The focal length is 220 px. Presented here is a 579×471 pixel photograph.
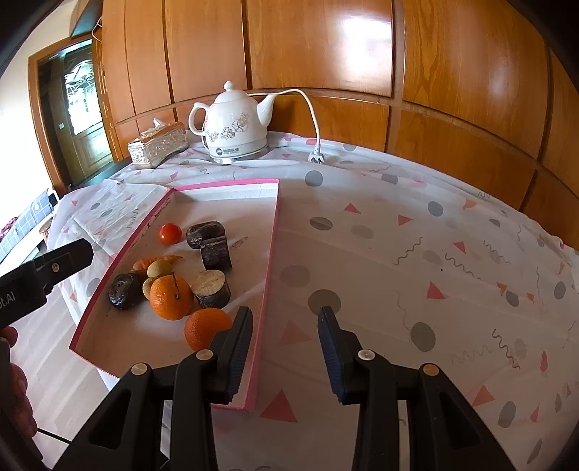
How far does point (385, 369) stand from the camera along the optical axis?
0.066m

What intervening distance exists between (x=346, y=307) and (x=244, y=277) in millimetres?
104

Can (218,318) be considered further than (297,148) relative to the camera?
No

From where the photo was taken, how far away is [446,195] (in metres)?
0.306

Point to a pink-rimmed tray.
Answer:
(269, 231)

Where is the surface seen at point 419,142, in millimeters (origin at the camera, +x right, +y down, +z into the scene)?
(296, -239, 377)

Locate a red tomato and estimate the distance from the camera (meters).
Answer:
[170,234], 0.252 meters

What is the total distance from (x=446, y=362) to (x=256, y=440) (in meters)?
0.172

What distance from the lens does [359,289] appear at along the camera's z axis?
21.1cm

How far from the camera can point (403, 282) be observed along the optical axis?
21.6 cm

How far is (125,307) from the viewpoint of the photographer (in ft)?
0.598

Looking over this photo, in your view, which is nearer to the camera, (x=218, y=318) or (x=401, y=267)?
(x=218, y=318)

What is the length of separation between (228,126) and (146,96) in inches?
27.23

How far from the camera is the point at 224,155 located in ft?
1.518

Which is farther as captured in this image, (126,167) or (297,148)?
(126,167)

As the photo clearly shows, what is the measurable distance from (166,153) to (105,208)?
26.5 centimetres

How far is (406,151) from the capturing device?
40.9 centimetres

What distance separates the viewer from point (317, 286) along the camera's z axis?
215mm

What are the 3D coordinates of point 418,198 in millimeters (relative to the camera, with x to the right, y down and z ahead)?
(229, -92, 325)
